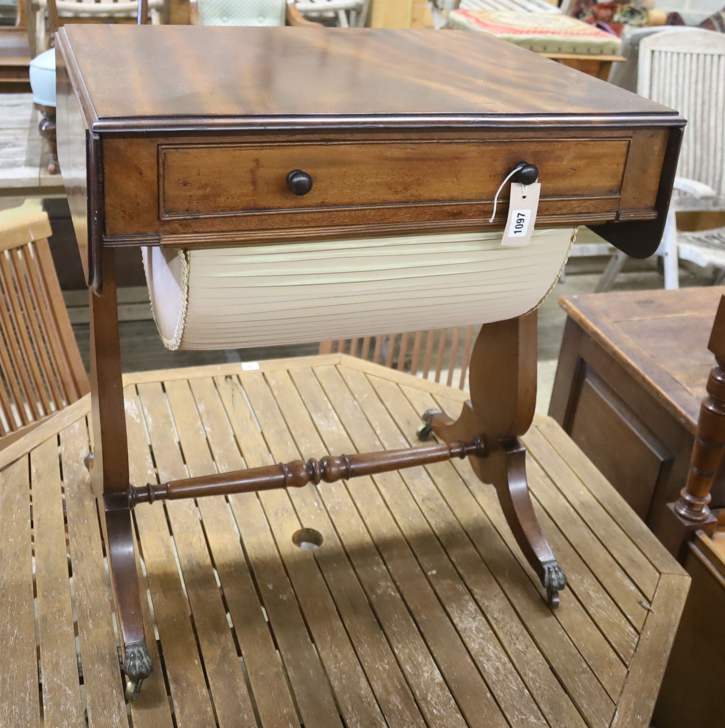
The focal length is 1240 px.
The mahogany work table @ [331, 188]: how wide? Answer in m. Answer in a sentence. That'd be about 0.59m.
which is larger the pleated cream fabric work bag @ [347, 286] or the paper auction tag @ [521, 214]
Answer in a sentence. The pleated cream fabric work bag is the larger one.
So how far is the mahogany work table @ [331, 188] from the white string on tag @ [501, 188]? Answer in m. Tell me briefly. 0.17m
Estimate the distance from the camera to the drawer front panel @ [376, 175]. Answer in m. Answer in a sentence. Its depth is about 1.17m.
How much length does the wooden table top @ [326, 73] have? Answer in m. Answer in a sentence. It's 0.62m long.
How far off is the pleated cream fabric work bag @ [347, 286] from whoever took this picture? Answer in m. Tell me briefly. Looks like 1.26m.
Distance from the drawer front panel @ [376, 175] to the pleated cream fabric work bag @ [347, 286]? Answer in m. Tell me briefly. Around 0.14m, point to point.
